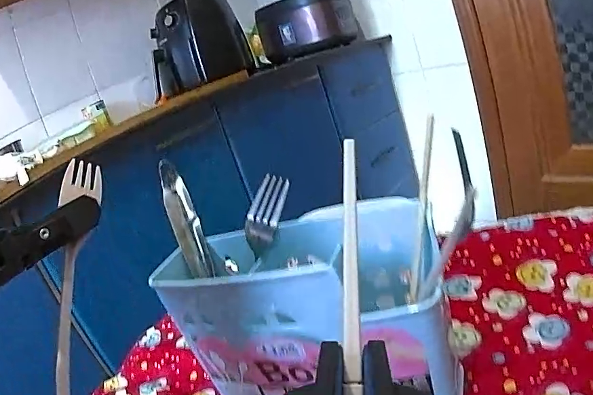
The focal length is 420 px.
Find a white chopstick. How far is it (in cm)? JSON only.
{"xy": [421, 231], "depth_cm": 24.9}
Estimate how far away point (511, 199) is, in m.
1.411
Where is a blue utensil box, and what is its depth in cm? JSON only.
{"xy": [254, 329], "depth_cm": 24.6}
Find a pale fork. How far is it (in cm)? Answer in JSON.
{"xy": [262, 219], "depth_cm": 28.3}
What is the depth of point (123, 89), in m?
1.080
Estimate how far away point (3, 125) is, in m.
0.788
